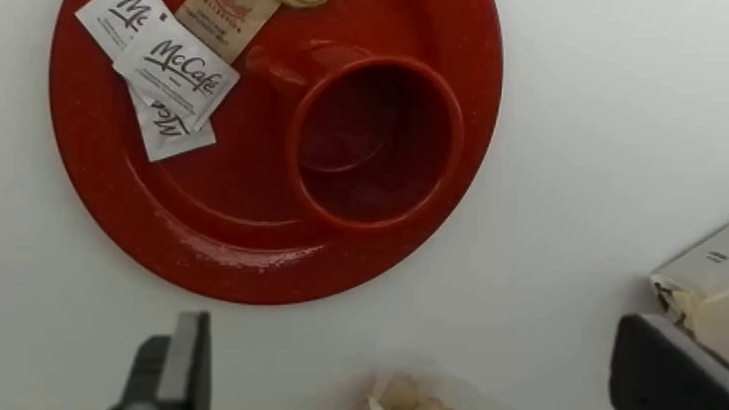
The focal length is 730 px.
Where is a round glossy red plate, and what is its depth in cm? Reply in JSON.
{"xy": [100, 175], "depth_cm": 42.4}
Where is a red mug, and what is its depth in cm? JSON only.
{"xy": [373, 146], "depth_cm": 45.2}
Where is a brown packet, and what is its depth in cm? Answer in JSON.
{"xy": [225, 5], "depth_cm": 40.6}
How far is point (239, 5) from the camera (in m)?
0.406
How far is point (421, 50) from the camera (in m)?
0.432
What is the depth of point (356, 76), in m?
0.433
